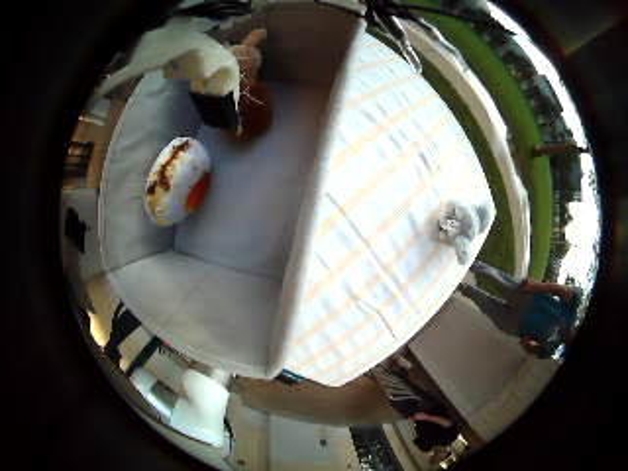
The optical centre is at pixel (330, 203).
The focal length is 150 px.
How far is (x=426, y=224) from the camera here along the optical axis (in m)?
0.25

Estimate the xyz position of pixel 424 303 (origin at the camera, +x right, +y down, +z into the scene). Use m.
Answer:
(0.223, 0.194, 0.266)

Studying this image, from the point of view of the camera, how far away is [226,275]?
0.17 metres

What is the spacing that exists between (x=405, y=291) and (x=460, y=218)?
0.17 metres

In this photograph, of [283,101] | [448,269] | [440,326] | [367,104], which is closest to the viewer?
[283,101]

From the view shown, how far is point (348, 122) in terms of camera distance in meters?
0.22

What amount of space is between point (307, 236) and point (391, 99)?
32.5cm

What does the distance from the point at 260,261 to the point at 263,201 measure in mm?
89

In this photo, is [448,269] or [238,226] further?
[448,269]

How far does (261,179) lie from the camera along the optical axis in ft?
0.65

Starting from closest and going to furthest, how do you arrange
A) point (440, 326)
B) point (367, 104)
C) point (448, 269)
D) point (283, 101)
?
point (283, 101) < point (367, 104) < point (448, 269) < point (440, 326)

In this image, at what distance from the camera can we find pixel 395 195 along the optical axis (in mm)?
237

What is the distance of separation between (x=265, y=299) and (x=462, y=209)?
33.6 centimetres

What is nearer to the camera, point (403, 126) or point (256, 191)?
point (256, 191)

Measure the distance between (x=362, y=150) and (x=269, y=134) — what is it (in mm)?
147

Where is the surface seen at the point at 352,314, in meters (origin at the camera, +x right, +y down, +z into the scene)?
(0.047, 0.179, 0.241)

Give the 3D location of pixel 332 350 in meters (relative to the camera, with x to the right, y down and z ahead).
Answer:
(0.012, 0.278, 0.242)

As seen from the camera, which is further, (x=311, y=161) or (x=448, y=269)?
(x=448, y=269)

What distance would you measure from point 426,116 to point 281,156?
1.032ft

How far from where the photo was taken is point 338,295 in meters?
0.23

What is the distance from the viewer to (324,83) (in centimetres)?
19.3

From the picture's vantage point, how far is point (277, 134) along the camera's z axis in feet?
0.64

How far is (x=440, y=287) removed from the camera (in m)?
0.27
